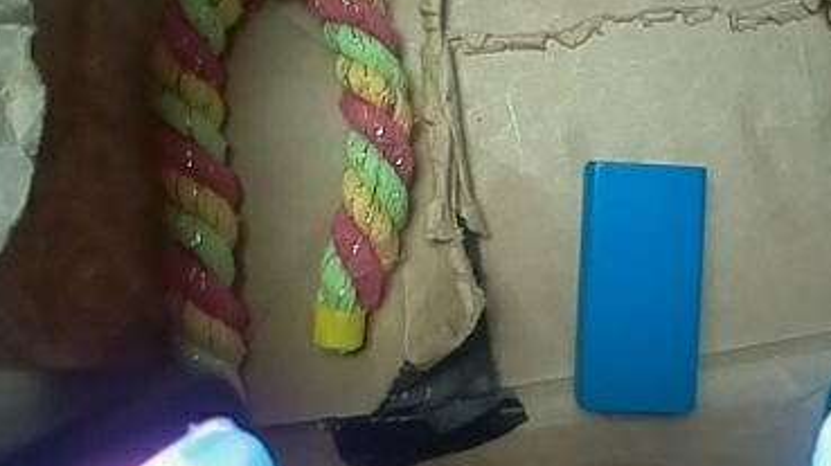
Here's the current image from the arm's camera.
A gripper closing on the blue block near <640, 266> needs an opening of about 3cm.
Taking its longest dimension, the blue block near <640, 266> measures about 6cm.
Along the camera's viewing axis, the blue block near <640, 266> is 18cm out.
